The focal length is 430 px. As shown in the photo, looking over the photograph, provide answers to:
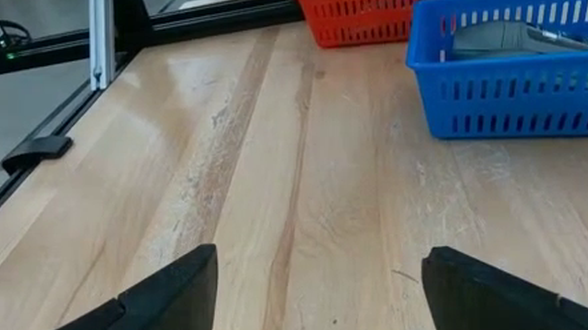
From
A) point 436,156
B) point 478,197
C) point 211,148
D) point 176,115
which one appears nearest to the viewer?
point 478,197

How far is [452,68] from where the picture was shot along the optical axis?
23.9 cm

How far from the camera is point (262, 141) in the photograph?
31.9 cm

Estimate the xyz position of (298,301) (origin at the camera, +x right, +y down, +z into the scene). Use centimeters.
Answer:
(0.2, 6.4, 20.0)

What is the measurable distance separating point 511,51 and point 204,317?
0.263 m

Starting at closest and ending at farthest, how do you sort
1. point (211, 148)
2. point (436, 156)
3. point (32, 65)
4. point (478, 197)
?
point (478, 197) → point (436, 156) → point (211, 148) → point (32, 65)

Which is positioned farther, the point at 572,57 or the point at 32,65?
the point at 32,65

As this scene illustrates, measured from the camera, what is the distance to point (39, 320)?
21.8 cm

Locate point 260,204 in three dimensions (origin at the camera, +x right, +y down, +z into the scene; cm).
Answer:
(-2.0, 2.4, 26.1)

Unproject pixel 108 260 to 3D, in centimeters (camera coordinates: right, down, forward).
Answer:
(-10.8, 5.5, 24.6)

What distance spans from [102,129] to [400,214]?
0.284 metres

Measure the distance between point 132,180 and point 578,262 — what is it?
270mm

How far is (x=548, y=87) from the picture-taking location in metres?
0.235

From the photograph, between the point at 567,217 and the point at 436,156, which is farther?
the point at 436,156

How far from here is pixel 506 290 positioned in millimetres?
78

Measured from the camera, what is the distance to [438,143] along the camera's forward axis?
10.95 inches

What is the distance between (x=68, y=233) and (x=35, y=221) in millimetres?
38

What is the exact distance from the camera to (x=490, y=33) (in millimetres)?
293

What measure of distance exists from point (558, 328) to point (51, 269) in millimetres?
262

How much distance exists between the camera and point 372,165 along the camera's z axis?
0.891 ft

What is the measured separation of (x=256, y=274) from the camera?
21.7 centimetres

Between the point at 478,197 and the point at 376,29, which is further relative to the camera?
the point at 376,29

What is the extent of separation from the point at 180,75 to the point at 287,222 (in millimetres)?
274
